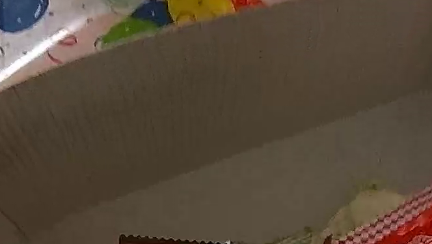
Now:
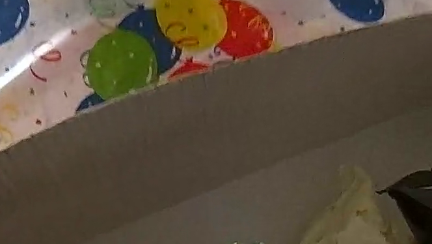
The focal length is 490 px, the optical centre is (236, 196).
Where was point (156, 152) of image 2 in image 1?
[157, 107]
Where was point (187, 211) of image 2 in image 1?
[191, 180]
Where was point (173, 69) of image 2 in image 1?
hidden
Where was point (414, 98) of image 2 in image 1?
[415, 76]
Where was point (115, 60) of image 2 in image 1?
hidden
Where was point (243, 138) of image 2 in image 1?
[243, 102]
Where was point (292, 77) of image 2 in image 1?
[286, 35]
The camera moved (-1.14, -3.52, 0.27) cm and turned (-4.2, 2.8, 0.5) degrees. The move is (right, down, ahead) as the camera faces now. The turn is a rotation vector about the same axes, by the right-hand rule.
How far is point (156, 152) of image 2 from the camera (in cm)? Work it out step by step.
In image 1: (157, 107)
Lens distortion: small
Corrected for the turn = (157, 107) rotated by (4.2, -2.8, -0.5) degrees = (130, 69)
Disparity in y = 69 − 152 = -83 px
Pixels from centre = 69 − 196 = -127 px
Depth = (focal length × move down − pixels from centre × move ahead) ÷ disparity = (490 × (-3.52) − (-127) × 0.27) ÷ (-83) = (-1724.8 − (-34.29)) ÷ (-83) = -1690.51 ÷ (-83) = 20.4 cm
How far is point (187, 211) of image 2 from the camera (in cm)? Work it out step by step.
In image 1: (191, 180)
Lens distortion: small
Corrected for the turn = (191, 180) rotated by (4.2, -2.8, -0.5) degrees = (166, 144)
Disparity in y = 144 − 211 = -67 px
Pixels from centre = 144 − 196 = -52 px
Depth = (focal length × move down − pixels from centre × move ahead) ÷ disparity = (490 × (-3.52) − (-52) × 0.27) ÷ (-67) = (-1724.8 − (-14.04)) ÷ (-67) = -1710.76 ÷ (-67) = 25.5 cm
